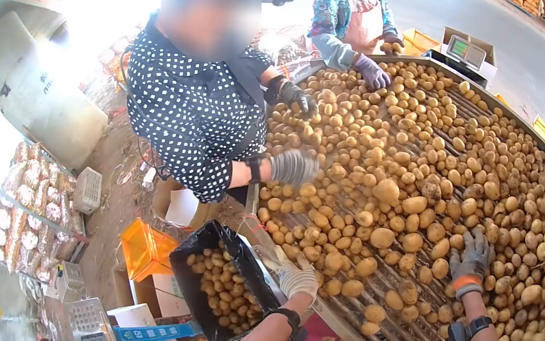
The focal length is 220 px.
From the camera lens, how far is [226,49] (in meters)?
0.423

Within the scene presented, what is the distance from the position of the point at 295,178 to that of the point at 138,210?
198.2 centimetres

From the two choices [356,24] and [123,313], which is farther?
[123,313]

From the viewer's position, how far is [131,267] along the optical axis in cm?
92.7

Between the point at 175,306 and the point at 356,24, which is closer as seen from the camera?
the point at 356,24

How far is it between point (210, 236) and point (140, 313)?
2.822 feet

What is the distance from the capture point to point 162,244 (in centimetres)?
124.3

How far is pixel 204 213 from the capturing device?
1446mm

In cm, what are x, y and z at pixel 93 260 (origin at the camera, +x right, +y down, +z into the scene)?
(-223.4, 106.6, 192.2)

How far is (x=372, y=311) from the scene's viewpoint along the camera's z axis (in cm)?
40.8

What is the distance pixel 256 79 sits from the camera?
1.694 feet

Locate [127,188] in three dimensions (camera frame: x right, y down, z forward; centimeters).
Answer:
(-167.3, 19.1, 217.5)

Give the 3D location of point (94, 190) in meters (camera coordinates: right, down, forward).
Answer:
(-2.363, 0.237, 2.250)

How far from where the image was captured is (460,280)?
0.327m

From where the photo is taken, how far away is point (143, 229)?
3.288 ft

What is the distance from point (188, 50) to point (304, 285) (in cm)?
55.6

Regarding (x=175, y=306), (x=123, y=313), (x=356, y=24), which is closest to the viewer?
(x=356, y=24)

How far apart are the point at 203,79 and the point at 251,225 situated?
411 millimetres

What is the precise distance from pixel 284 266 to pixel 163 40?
22.70 inches

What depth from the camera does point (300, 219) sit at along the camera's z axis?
25.86 inches

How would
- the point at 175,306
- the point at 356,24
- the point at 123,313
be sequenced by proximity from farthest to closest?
the point at 175,306 > the point at 123,313 > the point at 356,24

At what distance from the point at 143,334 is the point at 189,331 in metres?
0.317
